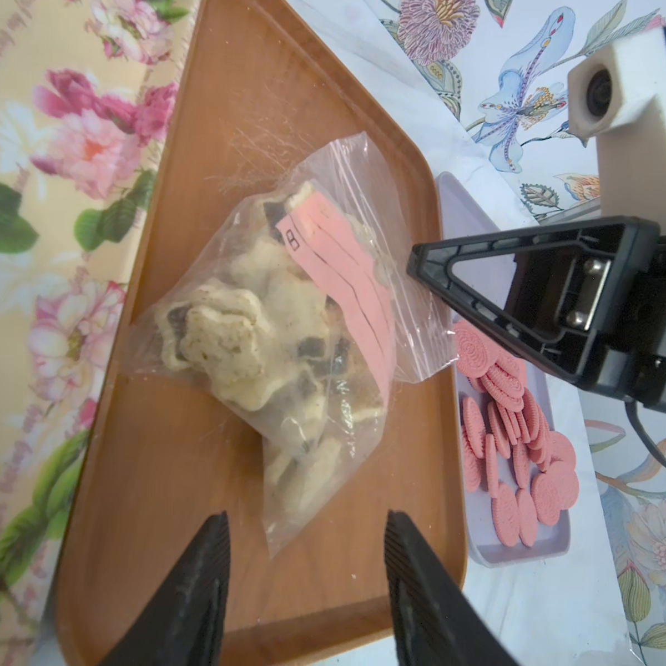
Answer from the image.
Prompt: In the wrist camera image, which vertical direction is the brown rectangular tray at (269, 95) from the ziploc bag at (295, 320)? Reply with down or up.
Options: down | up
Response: up

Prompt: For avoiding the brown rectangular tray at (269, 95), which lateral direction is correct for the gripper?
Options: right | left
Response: right

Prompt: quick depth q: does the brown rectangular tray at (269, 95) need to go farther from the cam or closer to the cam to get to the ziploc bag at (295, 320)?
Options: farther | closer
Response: closer

